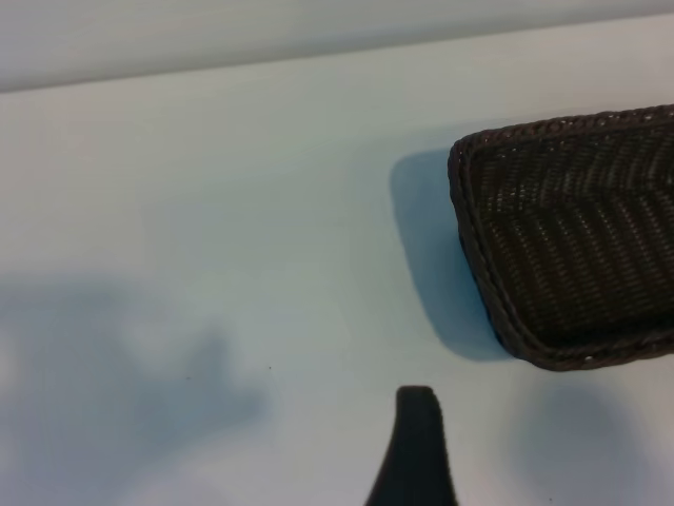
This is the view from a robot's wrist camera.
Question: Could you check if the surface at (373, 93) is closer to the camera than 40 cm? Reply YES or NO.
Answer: NO.

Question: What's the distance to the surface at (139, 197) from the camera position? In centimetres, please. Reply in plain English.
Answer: Along the camera's viewing axis, the surface at (139, 197) is 46.9 cm out.

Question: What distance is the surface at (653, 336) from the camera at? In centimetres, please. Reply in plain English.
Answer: The camera sees the surface at (653, 336) at a depth of 39.5 cm.

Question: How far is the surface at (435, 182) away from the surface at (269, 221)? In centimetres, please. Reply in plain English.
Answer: The real-world distance between the surface at (435, 182) and the surface at (269, 221) is approximately 15.7 cm.

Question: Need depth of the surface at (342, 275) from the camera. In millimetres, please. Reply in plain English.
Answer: In this image, the depth of the surface at (342, 275) is roughly 459 mm.

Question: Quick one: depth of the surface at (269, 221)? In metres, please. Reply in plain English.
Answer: The surface at (269, 221) has a depth from the camera of 0.472 m.

